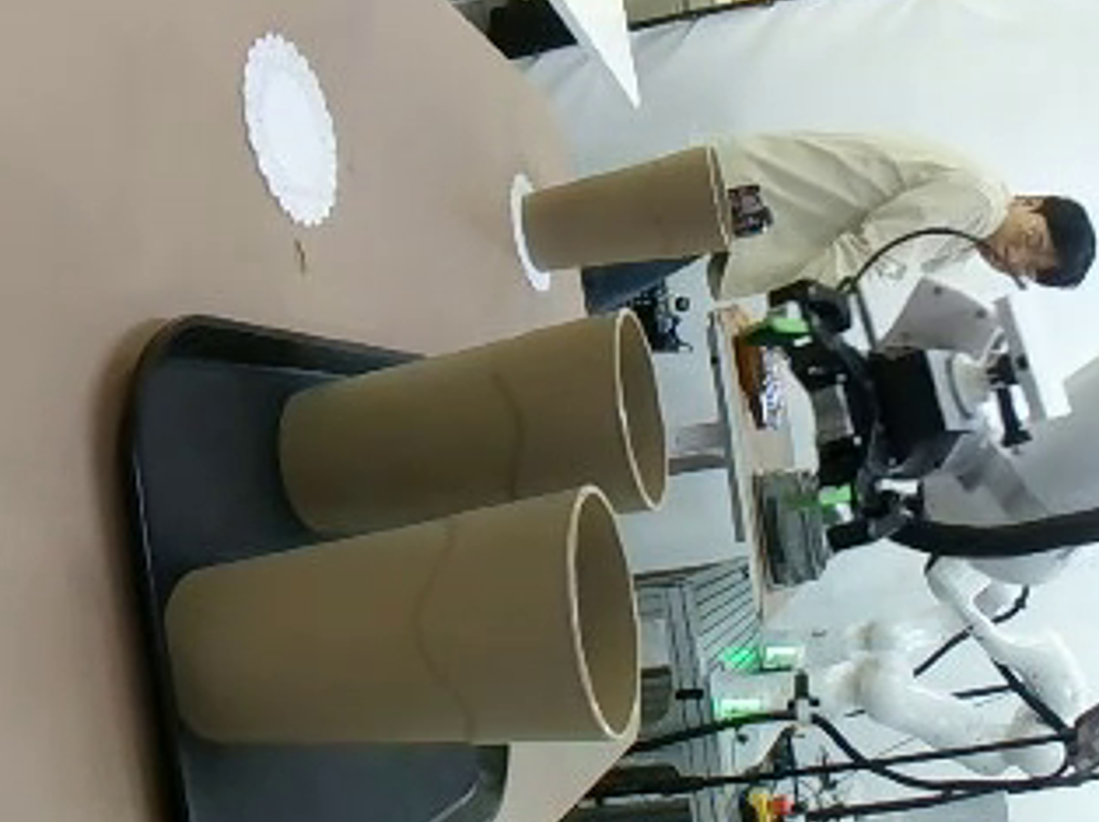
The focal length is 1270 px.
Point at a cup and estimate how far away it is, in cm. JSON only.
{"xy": [484, 624], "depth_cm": 38.3}
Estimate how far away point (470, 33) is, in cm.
95.2
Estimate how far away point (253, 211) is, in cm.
55.9
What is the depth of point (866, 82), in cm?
345.1
